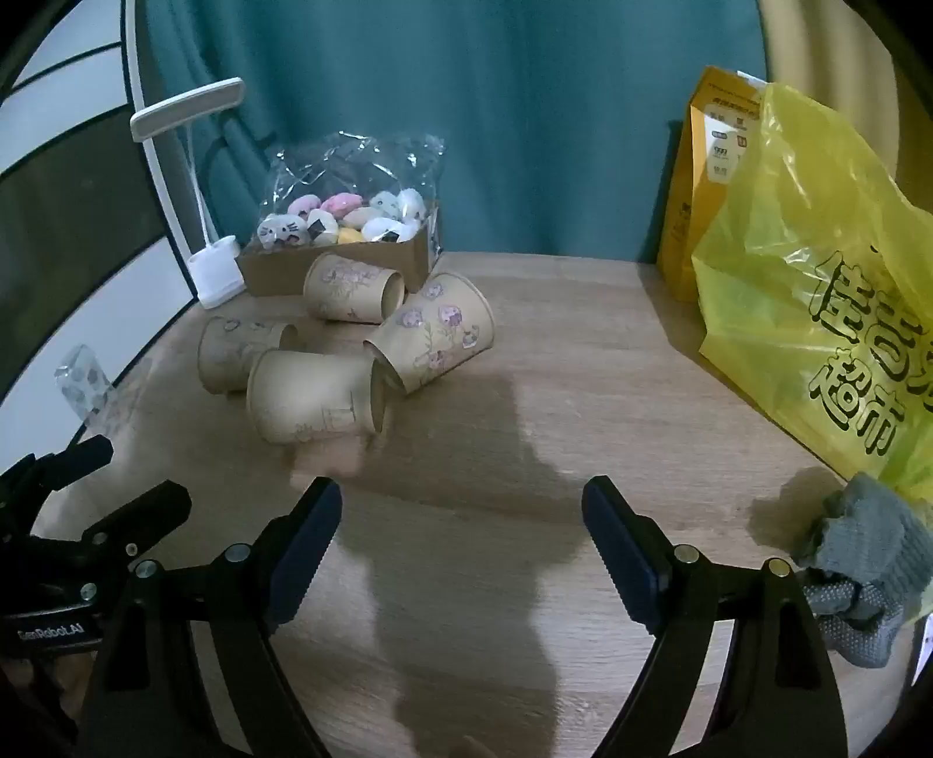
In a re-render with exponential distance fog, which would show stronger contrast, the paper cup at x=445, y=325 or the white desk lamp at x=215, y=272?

the paper cup

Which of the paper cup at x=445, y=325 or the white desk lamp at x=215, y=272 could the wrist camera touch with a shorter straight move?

the paper cup

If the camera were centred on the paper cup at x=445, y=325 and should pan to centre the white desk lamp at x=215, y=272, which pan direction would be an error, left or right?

right

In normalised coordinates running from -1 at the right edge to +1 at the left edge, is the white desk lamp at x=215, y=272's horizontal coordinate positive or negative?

positive

